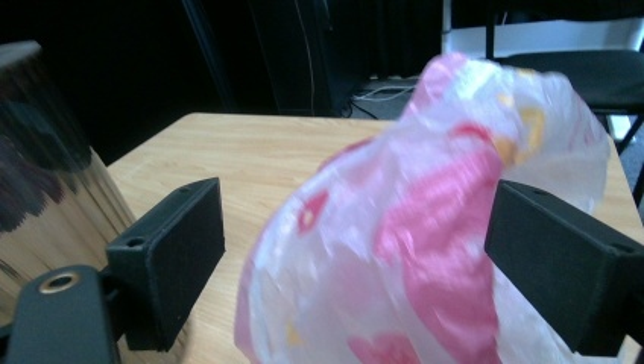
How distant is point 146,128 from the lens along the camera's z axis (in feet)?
4.87

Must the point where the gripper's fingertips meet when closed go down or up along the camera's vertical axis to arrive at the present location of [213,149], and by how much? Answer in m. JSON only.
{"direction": "up", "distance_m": 0.067}

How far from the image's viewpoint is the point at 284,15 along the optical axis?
1475mm

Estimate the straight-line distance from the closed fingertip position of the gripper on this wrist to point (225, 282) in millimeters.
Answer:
287

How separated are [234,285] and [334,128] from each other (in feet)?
1.12

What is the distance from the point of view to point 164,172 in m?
0.58

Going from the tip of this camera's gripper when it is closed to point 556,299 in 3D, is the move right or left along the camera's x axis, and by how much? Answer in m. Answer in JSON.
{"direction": "right", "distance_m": 0.043}

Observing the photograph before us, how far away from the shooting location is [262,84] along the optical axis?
1.72 meters

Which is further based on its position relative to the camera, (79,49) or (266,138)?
(79,49)

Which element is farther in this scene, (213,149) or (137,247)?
(213,149)

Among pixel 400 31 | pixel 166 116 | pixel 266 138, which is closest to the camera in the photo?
pixel 266 138

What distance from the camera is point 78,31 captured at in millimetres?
1178

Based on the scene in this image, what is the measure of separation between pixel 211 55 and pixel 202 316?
58.33 inches

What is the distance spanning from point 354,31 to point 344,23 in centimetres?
16.9

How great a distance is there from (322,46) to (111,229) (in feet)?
5.03

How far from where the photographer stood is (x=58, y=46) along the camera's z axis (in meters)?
1.13

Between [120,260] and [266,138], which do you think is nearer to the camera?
[120,260]

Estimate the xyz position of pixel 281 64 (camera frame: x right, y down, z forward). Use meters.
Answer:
(-0.196, -0.580, 1.630)

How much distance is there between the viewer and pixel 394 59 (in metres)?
2.19

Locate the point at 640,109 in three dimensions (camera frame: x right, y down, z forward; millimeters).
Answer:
(769, -173, 793)

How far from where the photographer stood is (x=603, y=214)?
13.04 inches

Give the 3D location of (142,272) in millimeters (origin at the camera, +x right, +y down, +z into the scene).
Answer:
(-35, 18, 63)

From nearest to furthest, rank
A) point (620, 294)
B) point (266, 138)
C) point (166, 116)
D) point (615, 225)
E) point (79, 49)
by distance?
1. point (620, 294)
2. point (615, 225)
3. point (266, 138)
4. point (79, 49)
5. point (166, 116)

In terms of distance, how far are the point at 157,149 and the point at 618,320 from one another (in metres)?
0.73

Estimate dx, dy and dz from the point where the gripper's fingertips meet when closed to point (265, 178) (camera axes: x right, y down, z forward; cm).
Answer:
(-9.5, -1.2, 39.2)

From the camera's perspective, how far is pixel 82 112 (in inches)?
48.77

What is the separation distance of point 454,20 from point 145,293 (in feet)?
6.45
